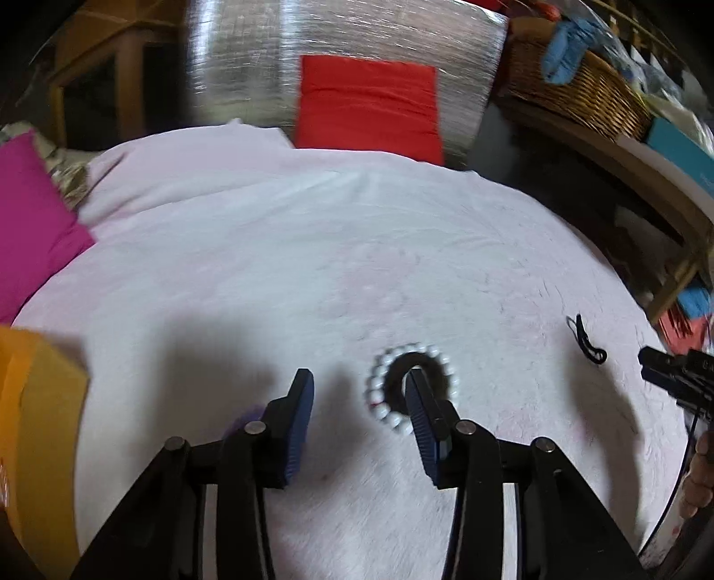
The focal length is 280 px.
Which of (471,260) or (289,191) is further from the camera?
(289,191)

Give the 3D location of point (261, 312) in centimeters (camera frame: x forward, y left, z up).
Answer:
(20.7, 7.5, -0.5)

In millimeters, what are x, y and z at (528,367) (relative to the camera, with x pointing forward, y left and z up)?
(196, -146, -52)

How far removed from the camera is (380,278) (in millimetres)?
247

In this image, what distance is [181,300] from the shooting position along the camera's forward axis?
20.4 cm

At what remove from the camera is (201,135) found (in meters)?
0.38

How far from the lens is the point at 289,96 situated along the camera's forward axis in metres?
0.64

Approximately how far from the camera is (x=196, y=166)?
358mm

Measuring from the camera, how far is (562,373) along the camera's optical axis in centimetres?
19.5

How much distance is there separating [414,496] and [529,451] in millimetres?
91

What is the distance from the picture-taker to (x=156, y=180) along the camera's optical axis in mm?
335

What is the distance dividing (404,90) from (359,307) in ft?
2.34

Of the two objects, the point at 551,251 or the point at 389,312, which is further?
the point at 551,251

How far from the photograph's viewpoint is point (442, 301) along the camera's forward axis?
9.28 inches

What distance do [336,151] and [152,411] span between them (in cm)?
51.1

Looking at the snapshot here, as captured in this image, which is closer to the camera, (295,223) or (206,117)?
(295,223)

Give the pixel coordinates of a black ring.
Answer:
(395, 379)

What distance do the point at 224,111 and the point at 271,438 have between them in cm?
96.9

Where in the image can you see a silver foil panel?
(250, 63)
